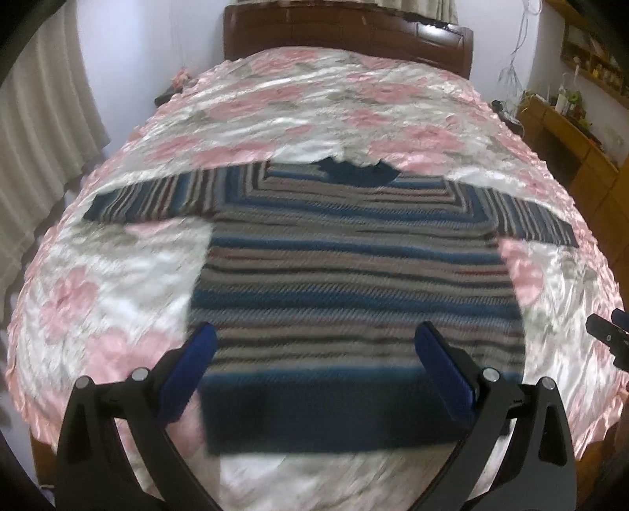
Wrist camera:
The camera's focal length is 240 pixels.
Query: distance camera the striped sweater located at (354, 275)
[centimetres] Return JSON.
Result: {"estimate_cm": 33.7}
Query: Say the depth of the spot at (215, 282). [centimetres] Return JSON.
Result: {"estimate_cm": 31.1}
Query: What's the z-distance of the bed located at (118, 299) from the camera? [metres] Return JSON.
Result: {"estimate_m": 0.277}
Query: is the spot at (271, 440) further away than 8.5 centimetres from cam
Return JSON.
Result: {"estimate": true}
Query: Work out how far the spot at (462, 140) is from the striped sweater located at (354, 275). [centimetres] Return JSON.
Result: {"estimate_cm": 68.5}
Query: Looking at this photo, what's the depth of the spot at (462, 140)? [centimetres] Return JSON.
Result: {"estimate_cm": 64.0}
